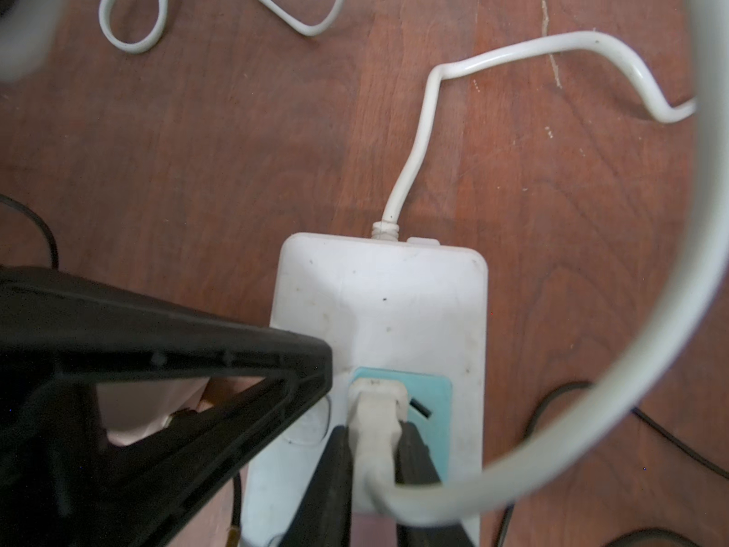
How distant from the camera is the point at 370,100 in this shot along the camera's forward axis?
0.16 metres

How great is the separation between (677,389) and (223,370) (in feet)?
0.57

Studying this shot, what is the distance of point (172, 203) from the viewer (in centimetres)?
15.5

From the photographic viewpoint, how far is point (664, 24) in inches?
6.00

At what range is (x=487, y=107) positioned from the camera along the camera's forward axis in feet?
0.50

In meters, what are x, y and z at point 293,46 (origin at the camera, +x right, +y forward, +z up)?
(-0.038, 0.167, 0.114)

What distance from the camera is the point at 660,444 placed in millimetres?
119

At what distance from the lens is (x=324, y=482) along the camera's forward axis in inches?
2.83

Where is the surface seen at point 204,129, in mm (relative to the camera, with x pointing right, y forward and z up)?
(-81, 161, 69)

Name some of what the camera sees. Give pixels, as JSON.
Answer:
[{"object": "white plug", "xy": [376, 416]}, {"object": "thick white cord", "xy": [711, 237]}]

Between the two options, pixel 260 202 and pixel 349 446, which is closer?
pixel 349 446

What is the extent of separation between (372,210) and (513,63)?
0.10m

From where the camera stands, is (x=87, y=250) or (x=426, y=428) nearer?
(x=426, y=428)

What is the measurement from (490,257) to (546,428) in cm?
7.1

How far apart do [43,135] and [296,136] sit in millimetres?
132

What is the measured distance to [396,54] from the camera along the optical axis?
16.1 cm

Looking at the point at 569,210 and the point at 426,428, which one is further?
the point at 569,210

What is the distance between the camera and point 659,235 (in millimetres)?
134
